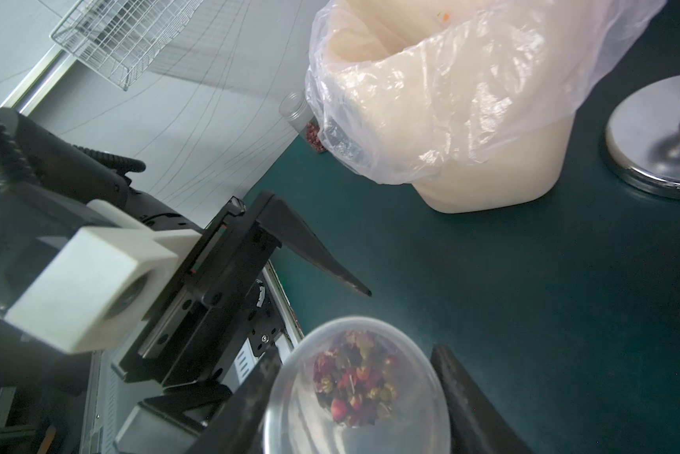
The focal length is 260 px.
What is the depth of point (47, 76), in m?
0.454
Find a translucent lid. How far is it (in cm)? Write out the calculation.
Location: (358, 393)
Endpoints: (274, 385), (440, 385)
Size in pixels = 440 − 274 = 166 px
Actual size ≈ 5.1 cm
Depth = focal length × actual size ÷ size in pixels = 260 × 5.1 ÷ 166 = 8.0 cm
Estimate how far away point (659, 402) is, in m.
0.233
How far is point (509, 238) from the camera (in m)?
0.352
